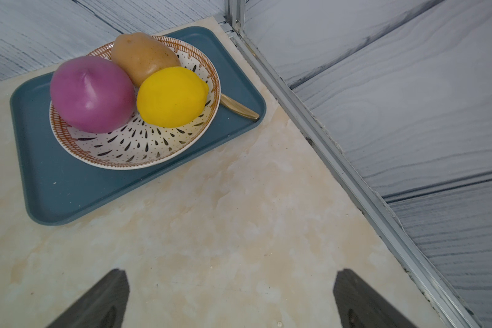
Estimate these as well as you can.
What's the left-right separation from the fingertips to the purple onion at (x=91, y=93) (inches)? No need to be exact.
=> Probably 6 in to the left.
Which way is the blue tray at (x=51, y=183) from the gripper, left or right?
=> Hmm, left.
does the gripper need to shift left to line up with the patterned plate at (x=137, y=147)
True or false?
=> True
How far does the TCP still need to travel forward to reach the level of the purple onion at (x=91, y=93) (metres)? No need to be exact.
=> About 0.15 m, forward only.
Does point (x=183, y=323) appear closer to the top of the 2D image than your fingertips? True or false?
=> False.
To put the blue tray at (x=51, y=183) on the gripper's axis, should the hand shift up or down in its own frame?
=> To aim directly at the blue tray at (x=51, y=183), the end effector must shift, in its own frame, down.
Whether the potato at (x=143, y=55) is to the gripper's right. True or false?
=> False
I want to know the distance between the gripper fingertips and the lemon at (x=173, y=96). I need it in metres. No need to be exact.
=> The fingertips are 0.18 m from the lemon at (x=173, y=96).
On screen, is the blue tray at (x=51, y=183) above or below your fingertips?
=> In the photo, the blue tray at (x=51, y=183) is above the fingertips.
